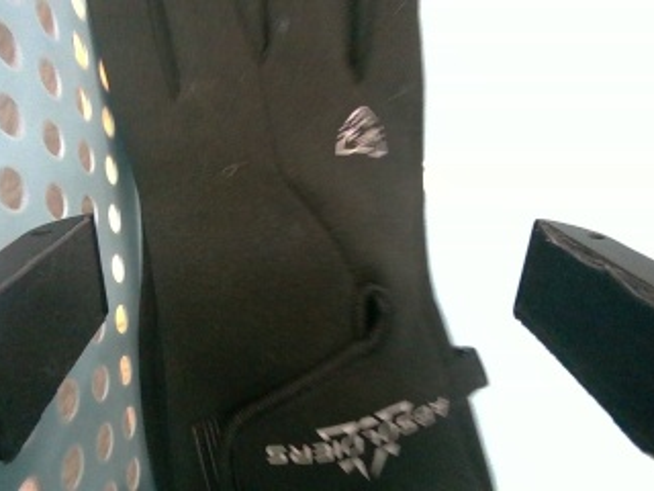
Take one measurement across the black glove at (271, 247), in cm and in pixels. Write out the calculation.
True size ≈ 8.0 cm
Edge pixels: (145, 264), (422, 227)
Apparent size = √((422 - 145)² + (264 - 227)²) = 279 px
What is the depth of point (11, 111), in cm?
9.1
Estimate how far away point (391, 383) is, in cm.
11.7
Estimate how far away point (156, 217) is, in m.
0.12
